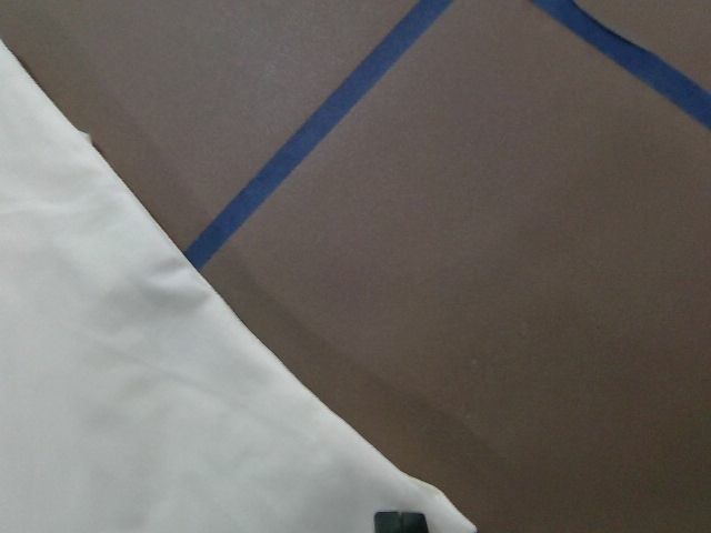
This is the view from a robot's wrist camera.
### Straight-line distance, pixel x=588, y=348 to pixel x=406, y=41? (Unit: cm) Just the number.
12.8

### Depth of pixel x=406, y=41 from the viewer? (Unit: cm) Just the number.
19.4

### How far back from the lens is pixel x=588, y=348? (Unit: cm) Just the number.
16.5

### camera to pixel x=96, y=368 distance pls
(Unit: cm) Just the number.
17.9

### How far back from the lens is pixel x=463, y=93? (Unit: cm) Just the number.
18.7

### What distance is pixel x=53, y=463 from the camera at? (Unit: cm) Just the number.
17.7

